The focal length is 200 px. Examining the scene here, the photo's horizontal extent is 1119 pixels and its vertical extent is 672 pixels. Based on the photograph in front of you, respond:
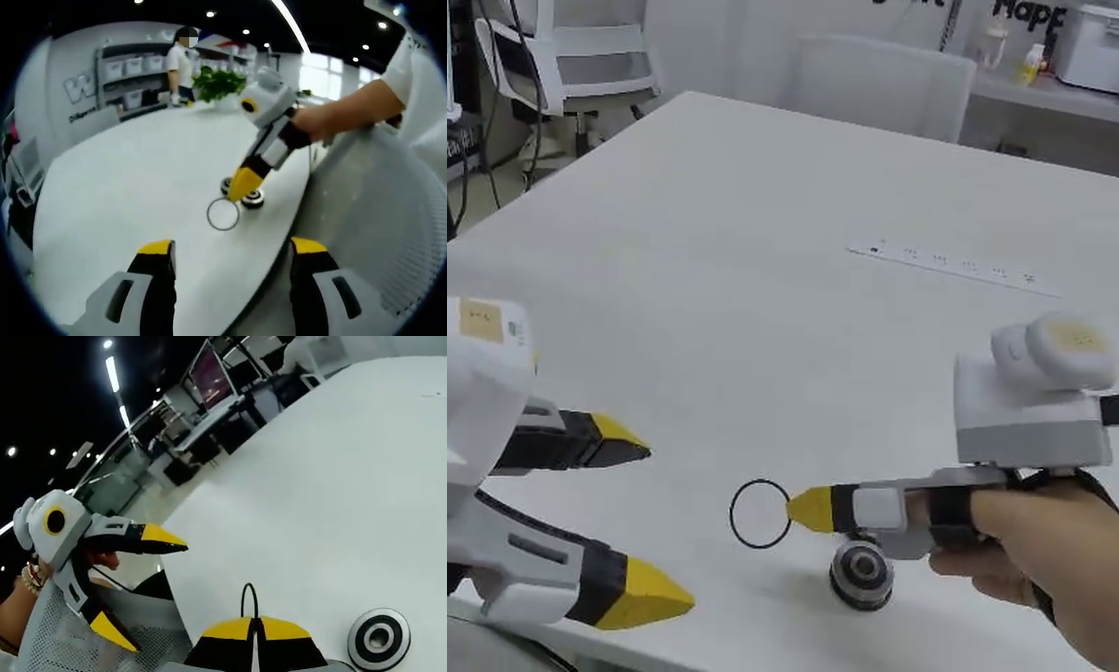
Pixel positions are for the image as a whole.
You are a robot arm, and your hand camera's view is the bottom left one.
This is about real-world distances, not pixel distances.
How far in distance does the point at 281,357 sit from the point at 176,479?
111.01 inches

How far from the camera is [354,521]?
16.7 centimetres

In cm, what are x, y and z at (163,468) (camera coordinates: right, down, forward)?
(-113.4, -66.9, 363.7)

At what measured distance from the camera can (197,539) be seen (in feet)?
1.12

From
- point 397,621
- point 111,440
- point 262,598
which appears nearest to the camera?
point 397,621

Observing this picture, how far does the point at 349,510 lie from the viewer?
18.0cm

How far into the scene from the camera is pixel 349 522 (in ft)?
0.56

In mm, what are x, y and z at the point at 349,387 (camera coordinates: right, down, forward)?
(362, -368, 448)

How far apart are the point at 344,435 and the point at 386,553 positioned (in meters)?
0.24

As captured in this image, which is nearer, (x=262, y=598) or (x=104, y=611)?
(x=104, y=611)

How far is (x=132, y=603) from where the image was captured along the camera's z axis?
240 millimetres

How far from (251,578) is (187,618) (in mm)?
101

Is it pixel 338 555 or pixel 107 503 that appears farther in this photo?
pixel 107 503

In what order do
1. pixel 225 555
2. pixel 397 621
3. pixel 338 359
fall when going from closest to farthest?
pixel 397 621 → pixel 225 555 → pixel 338 359

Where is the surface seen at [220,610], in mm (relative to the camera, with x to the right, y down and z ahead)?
(-6, 115, 197)

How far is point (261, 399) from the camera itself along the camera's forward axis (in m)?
1.84

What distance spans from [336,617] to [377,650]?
50mm

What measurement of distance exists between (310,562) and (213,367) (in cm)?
65.3

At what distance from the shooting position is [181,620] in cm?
25.5

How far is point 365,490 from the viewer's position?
0.600ft

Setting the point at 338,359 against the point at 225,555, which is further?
the point at 338,359

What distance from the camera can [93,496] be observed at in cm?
444.3

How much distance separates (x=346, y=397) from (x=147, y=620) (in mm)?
639
